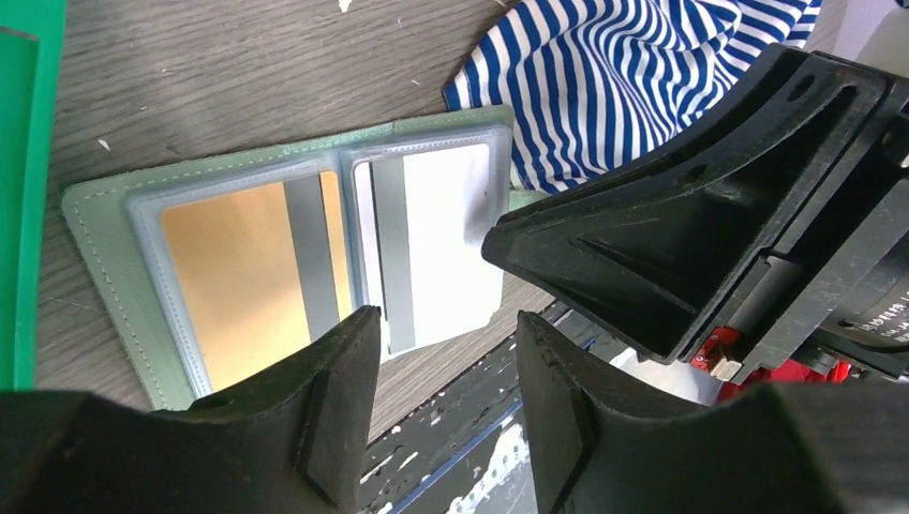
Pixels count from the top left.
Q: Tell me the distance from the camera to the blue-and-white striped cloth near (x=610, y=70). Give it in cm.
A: Maybe 22.0 centimeters.
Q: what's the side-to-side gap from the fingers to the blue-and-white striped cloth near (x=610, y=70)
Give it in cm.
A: 7.7 centimeters to the right to line up with the blue-and-white striped cloth near (x=610, y=70).
